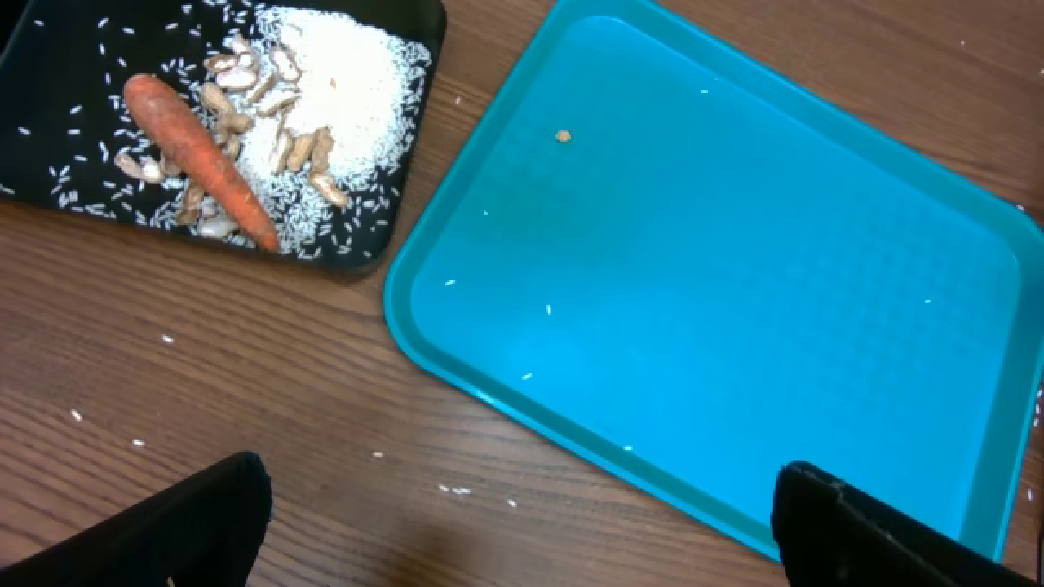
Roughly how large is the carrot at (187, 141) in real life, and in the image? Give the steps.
True span ≈ 11.8 cm
Opposite edges: (129, 79), (277, 238)
Span in the image = √((277 - 129)² + (238 - 79)²) = 217 px
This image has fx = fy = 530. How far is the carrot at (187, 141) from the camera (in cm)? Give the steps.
Distance = focal length · true span / span in the image = 530 · 11.8 / 217 = 28.8 cm
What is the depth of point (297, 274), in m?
0.314
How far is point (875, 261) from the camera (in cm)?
37.2
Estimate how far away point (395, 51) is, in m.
0.350
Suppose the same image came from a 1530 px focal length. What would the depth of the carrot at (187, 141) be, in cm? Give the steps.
Distance = focal length · true span / span in the image = 1530 · 11.8 / 217 = 83.2 cm
